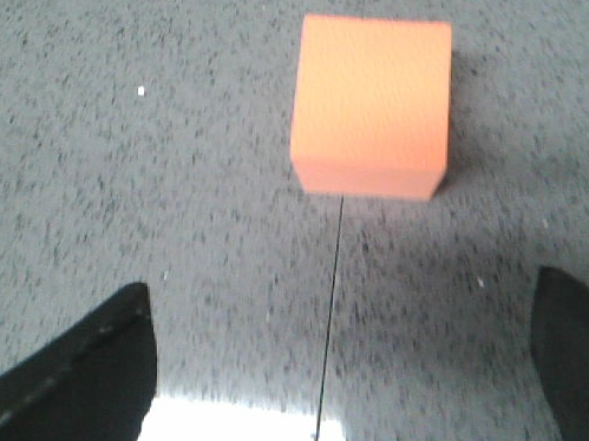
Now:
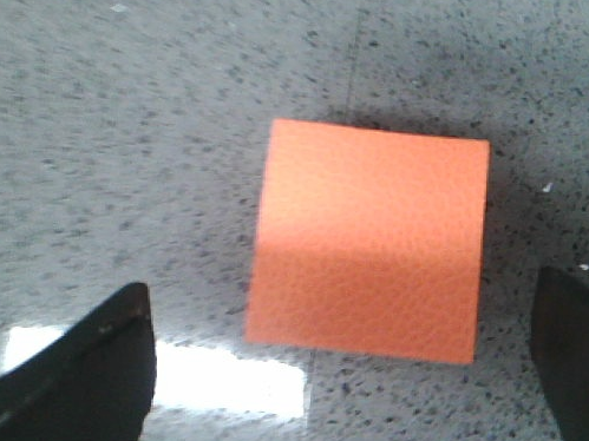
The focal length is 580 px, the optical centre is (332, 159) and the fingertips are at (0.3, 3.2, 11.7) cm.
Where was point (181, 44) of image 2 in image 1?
[235, 5]
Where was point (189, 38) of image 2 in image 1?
[241, 1]
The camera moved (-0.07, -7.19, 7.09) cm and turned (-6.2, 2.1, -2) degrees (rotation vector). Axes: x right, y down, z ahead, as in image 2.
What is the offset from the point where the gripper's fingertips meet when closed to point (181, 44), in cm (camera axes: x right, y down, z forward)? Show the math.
In image 1: (235, 5)
Lens distortion: small
Without the rotation = (235, 5) rotated by (6.2, -2.1, 2) degrees = (216, -70)
Shift in y = -70 − 44 = -114 px
Pixels from centre = -70 − 159 = -229 px
Depth = (focal length × move down − pixels from centre × move ahead) ÷ shift = (580 × (-7.19) − (-229) × 7.09) ÷ (-114) = (-4170.2 − (-1623.61)) ÷ (-114) = -2546.59 ÷ (-114) = 22.3 cm
Right of the camera = (x − centre x) × depth ÷ focal length = (181 − 332) × 22.3 ÷ 580 = -5.8 cm
Down from the camera = (y − centre y) × depth ÷ focal length = (44 − 159) × 22.3 ÷ 580 = -4.4 cm
Offset = (right, down, depth) − fingertips = (-5.8, -4.4, 22.3) − (0.3, 3.2, 11.7) = (-6.1, -7.6, 10.6) cm
Would closing now pinch that exact spot? no
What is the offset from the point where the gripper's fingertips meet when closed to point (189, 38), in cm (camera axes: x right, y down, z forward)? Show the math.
In image 1: (241, 1)
Lens distortion: small
Without the rotation = (241, 1) rotated by (6.2, -2.1, 2) degrees = (222, -74)
Shift in y = -74 − 38 = -112 px
Pixels from centre = -74 − 159 = -233 px
Depth = (focal length × move down − pixels from centre × move ahead) ÷ shift = (580 × (-7.19) − (-233) × 7.09) ÷ (-112) = (-4170.2 − (-1651.97)) ÷ (-112) = -2518.23 ÷ (-112) = 22.5 cm
Right of the camera = (x − centre x) × depth ÷ focal length = (189 − 332) × 22.5 ÷ 580 = -5.5 cm
Down from the camera = (y − centre y) × depth ÷ focal length = (38 − 159) × 22.5 ÷ 580 = -4.7 cm
Offset = (right, down, depth) − fingertips = (-5.5, -4.7, 22.5) − (0.3, 3.2, 11.7) = (-5.8, -7.9, 10.8) cm
Would closing now pinch that exact spot? no
